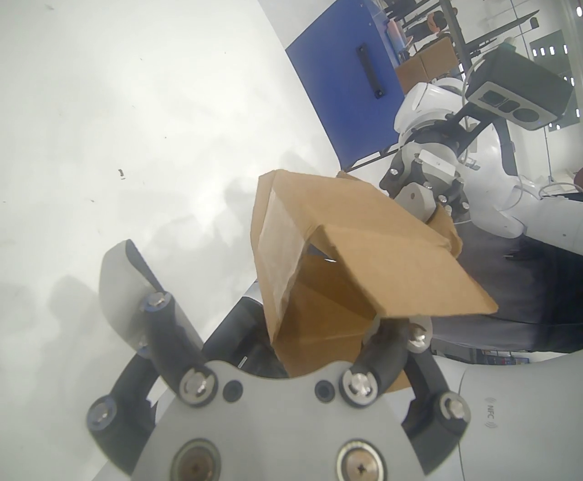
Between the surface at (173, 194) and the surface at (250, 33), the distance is 43.3 cm.
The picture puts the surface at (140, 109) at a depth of 25.9 cm.
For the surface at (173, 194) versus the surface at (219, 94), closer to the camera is the surface at (173, 194).
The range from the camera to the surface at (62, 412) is 16.2 cm.
